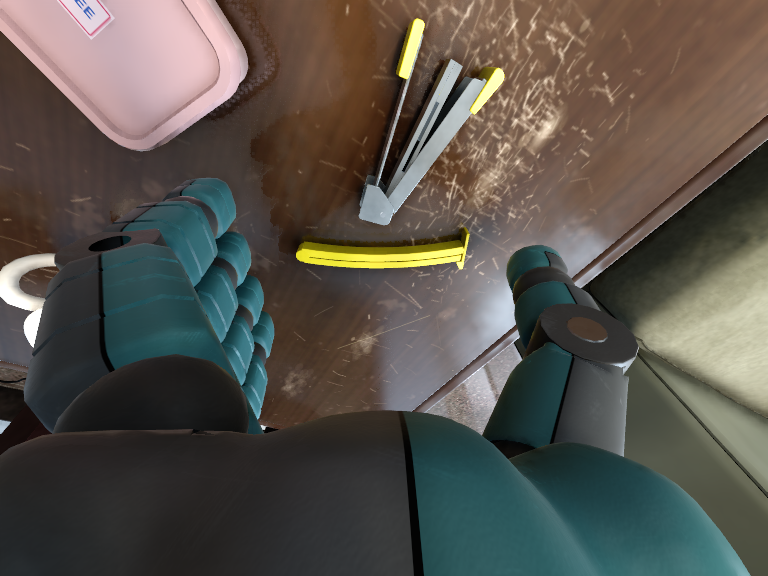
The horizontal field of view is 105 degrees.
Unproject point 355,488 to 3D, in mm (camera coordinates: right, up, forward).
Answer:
(-3, -18, 26)

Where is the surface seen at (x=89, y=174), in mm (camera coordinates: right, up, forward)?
(-186, 72, 187)

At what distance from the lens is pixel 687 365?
0.422 metres

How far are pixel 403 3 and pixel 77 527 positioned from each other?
0.202 metres

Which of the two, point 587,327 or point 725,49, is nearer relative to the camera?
point 587,327

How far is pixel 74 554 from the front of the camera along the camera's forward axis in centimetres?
2.6

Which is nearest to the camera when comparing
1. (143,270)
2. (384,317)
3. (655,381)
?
(143,270)

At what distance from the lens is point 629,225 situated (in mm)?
224

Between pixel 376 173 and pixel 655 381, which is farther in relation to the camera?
pixel 655 381

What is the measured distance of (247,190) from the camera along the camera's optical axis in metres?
0.197

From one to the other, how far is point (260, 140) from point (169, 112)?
0.052 metres

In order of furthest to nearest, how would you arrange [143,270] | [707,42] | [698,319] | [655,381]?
[655,381], [698,319], [707,42], [143,270]

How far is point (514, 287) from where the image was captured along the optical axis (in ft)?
0.506

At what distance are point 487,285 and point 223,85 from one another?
0.722ft

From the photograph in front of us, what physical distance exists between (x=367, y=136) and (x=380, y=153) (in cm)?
1.2

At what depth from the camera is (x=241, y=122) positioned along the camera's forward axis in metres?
0.172

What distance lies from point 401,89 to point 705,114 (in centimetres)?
18.7

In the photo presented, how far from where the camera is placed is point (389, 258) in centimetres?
22.1

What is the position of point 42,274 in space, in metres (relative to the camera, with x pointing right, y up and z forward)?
(-0.267, 0.011, 0.231)

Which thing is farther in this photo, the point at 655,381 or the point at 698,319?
the point at 655,381

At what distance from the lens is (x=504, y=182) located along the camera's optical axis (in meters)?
0.200

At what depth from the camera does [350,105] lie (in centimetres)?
16.9

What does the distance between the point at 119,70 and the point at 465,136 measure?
17.0cm
